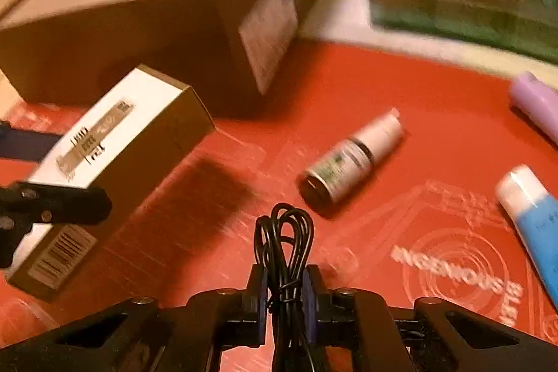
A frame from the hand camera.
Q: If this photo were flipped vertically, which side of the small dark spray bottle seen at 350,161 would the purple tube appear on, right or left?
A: Right.
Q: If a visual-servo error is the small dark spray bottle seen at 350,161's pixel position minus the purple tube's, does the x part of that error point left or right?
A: Left.
